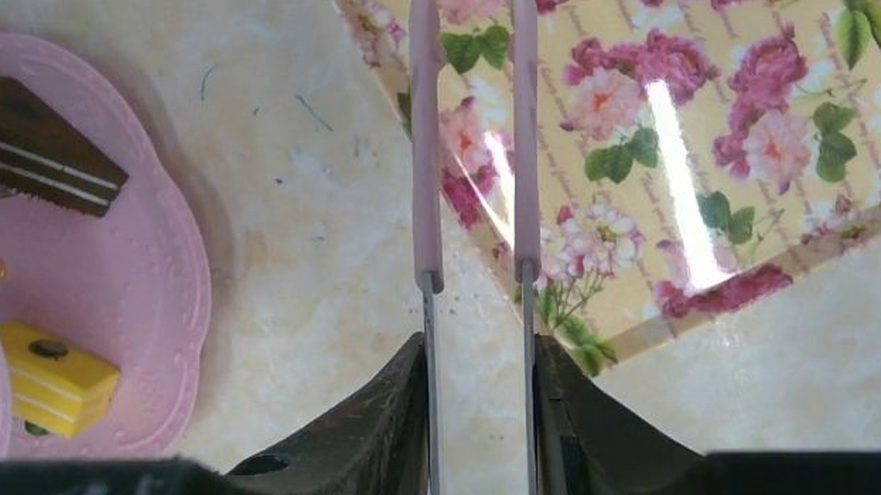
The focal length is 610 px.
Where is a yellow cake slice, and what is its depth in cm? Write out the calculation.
Location: (64, 382)
Edges: (29, 420), (63, 342)
Size in pixels = sqrt((63 - 29)^2 + (420 - 342)^2) = 85 px
Physical size: about 4.1 cm
Distance = focal length * physical size / size in pixels = 610 * 4.1 / 85 = 29.4 cm
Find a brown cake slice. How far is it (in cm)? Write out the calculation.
Location: (6, 142)
Edges: (9, 187), (54, 110)
Size in pixels = sqrt((54 - 9)^2 + (187 - 110)^2) = 89 px
Physical size: about 4.2 cm
Distance = focal length * physical size / size in pixels = 610 * 4.2 / 89 = 28.8 cm
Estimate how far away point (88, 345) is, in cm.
33.1
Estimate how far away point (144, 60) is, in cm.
29.6
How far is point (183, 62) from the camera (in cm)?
29.5
